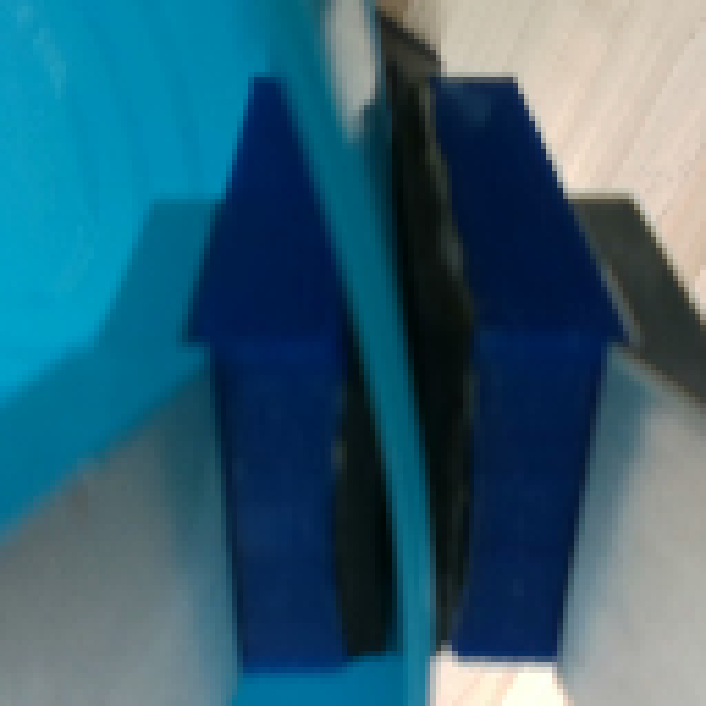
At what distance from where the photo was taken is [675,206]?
407mm

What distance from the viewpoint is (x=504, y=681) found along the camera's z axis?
50.4 cm

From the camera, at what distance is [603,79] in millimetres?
390

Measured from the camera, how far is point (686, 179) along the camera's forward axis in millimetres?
401

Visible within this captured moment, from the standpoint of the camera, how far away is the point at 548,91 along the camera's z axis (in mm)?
395

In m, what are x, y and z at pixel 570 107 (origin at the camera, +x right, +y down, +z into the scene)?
(0.126, -0.106, 0.398)

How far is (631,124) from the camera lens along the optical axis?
396 mm

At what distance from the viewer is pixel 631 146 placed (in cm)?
40.0

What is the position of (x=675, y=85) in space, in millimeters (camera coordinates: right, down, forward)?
(179, -111, 383)

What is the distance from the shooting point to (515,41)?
0.38m

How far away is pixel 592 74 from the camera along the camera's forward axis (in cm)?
38.9

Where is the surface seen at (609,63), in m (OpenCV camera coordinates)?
(0.143, -0.121, 0.385)
